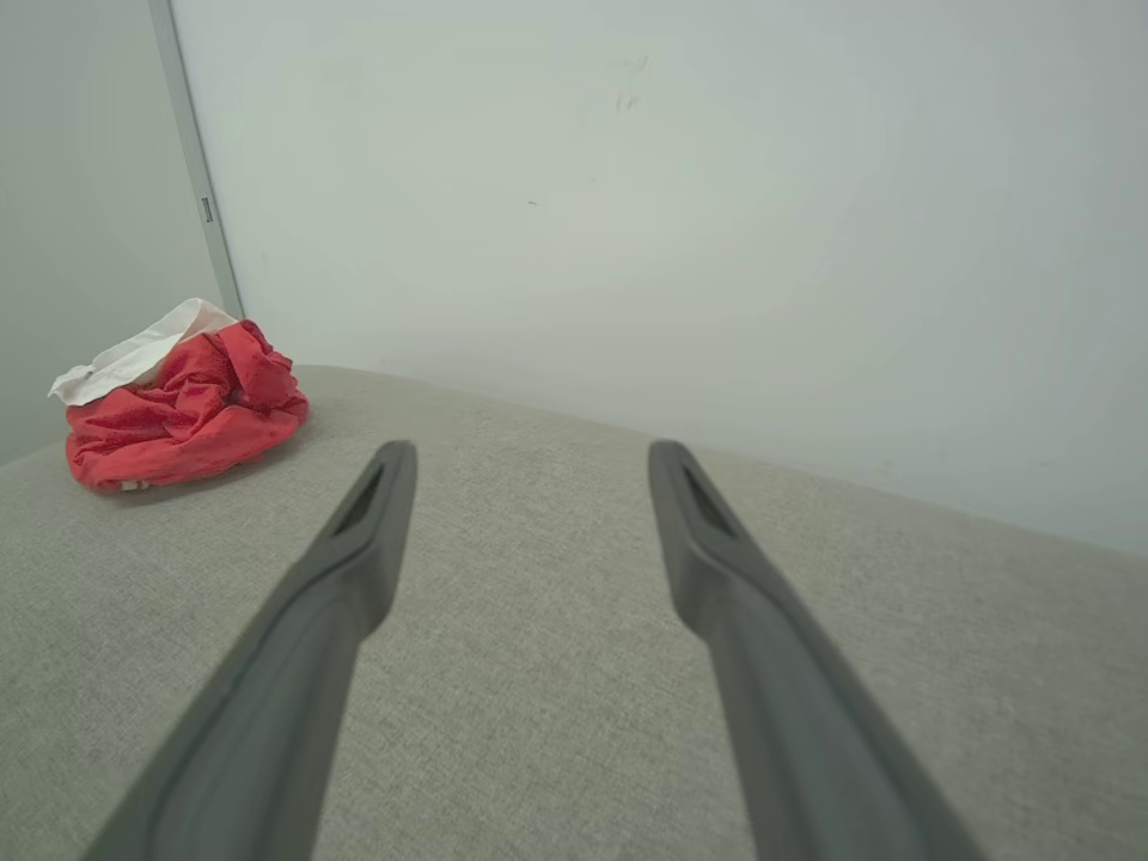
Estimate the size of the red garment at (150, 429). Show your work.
True span ≈ 16.7 cm
Edge pixels: (71, 464), (291, 368)
Apparent span = √((291 - 71)² + (464 - 368)²) = 240 px
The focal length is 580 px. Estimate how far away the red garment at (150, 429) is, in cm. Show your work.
Distance from the camera = focal length × true span / apparent span = 580 × 16.7 / 240 = 40.4 cm
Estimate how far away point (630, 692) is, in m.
0.24
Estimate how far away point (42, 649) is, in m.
0.28
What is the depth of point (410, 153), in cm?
69.6
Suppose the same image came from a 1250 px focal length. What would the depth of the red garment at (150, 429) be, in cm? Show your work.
Distance from the camera = focal length × true span / apparent span = 1250 × 16.7 / 240 = 87.0 cm
